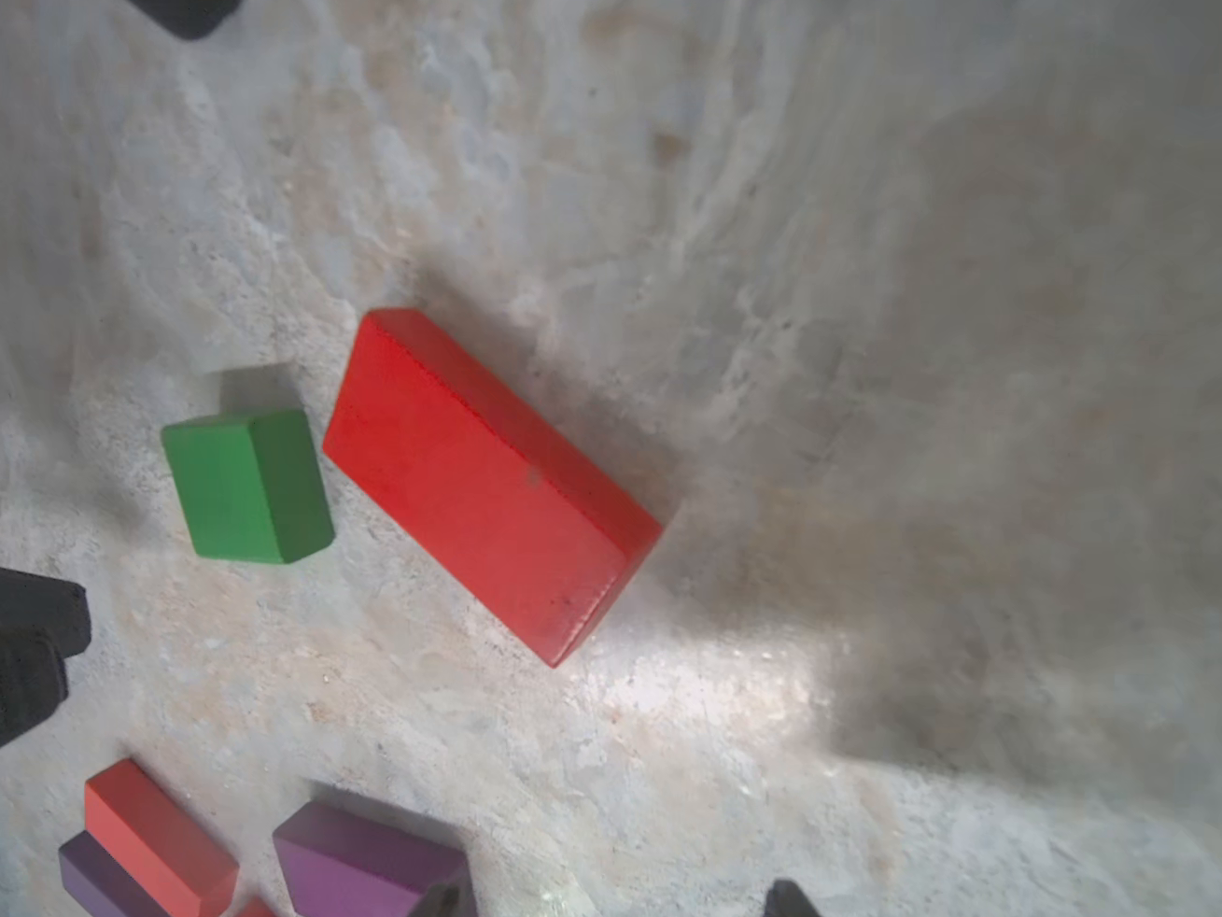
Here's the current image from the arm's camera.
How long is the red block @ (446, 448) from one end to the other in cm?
about 6.2 cm
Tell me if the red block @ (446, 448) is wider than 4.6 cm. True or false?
false
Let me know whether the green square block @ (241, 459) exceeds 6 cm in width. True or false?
false
